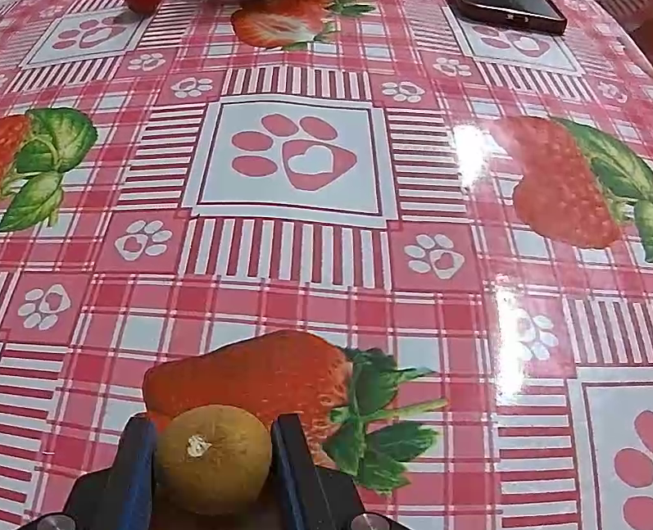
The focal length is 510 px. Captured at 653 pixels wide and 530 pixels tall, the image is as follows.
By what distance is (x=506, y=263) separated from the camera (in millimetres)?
162

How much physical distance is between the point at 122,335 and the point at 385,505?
0.088m

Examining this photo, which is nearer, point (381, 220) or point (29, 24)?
point (381, 220)

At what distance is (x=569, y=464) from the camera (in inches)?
4.81

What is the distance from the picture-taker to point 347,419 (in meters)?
0.128

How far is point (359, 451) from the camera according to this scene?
123mm

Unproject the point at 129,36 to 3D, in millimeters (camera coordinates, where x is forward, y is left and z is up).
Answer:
(249, 104, 132)

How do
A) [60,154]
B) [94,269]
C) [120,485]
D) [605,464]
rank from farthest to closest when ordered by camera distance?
1. [60,154]
2. [94,269]
3. [605,464]
4. [120,485]

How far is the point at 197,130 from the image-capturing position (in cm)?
19.5

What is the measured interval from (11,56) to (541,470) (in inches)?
13.12

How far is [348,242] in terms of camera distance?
0.163 m

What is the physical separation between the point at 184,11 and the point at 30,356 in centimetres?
22.7

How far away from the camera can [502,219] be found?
17.3 centimetres

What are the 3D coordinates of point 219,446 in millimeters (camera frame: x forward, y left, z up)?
(100, 22, -38)

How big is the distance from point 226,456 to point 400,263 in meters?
0.084

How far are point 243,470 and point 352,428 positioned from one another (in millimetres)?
36

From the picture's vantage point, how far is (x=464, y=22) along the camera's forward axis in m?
0.268

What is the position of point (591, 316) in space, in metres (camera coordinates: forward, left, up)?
(0.151, -0.089, -0.015)

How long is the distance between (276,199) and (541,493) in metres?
0.125

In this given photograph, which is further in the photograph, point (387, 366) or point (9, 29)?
point (9, 29)

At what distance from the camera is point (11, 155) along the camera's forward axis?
0.615ft

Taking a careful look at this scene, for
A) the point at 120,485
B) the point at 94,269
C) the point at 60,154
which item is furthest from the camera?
the point at 60,154
